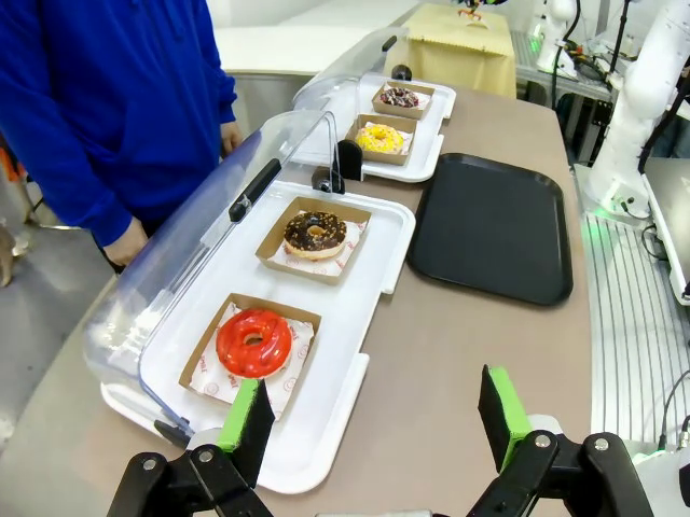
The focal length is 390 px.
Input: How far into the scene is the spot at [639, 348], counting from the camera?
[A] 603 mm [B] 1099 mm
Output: A
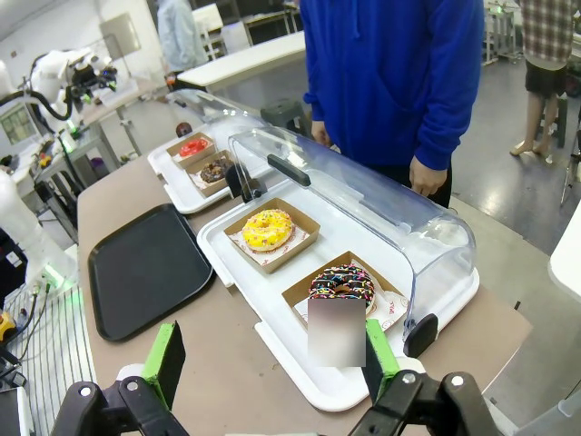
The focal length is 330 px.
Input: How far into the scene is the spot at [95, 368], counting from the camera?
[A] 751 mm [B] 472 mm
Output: B
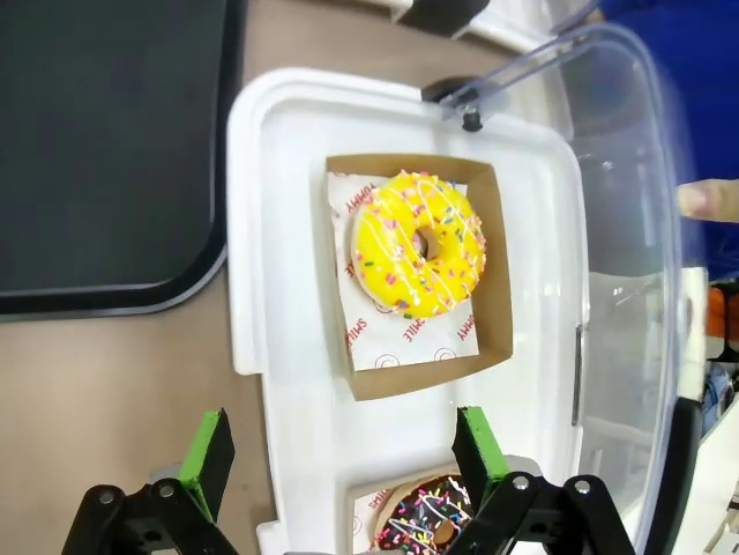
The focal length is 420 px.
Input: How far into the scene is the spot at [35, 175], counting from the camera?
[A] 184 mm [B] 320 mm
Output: A
